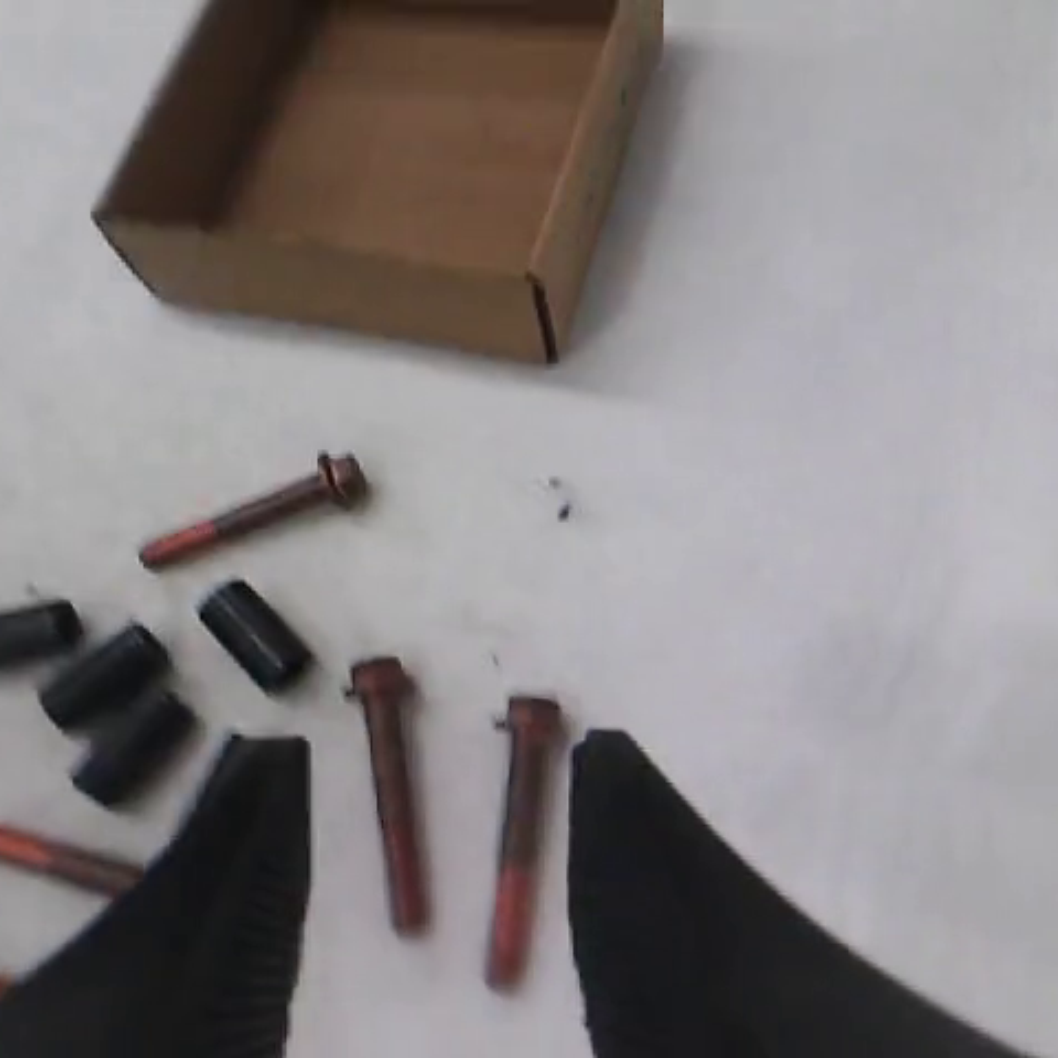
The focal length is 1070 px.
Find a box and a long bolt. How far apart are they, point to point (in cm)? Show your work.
Box: at (384, 166), depth ≈ 38.6 cm
Long bolt: at (340, 483), depth ≈ 32.4 cm
Difference across the image ≈ 11.4 cm
Depth difference = 38.6 − 32.4 = 6.2 cm
Distance = √(difference across the image² + depth difference²) = √(11.4² + 6.2²) = 13.0 cm
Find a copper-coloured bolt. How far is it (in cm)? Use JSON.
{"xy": [536, 717], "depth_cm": 28.4}
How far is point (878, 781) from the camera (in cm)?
27.1
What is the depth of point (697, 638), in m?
0.293
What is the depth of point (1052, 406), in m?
0.303
